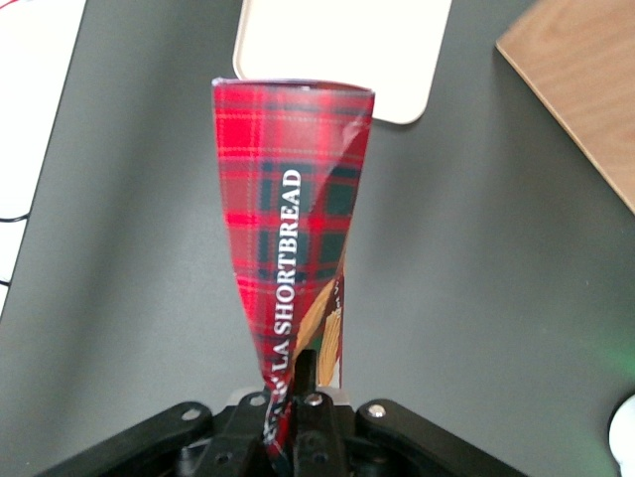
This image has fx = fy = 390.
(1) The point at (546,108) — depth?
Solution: 0.543 m.
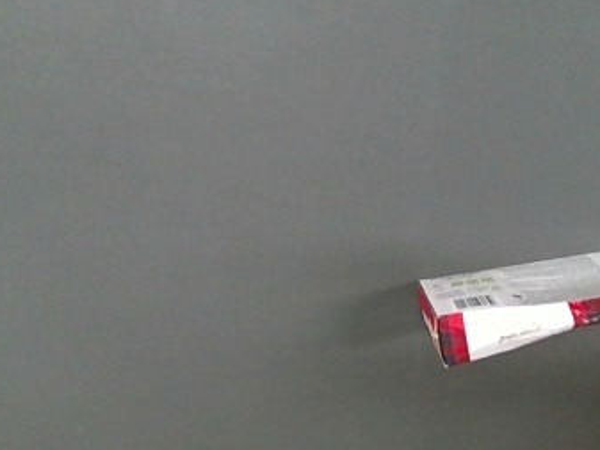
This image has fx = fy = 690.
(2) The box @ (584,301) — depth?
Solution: 0.476 m.
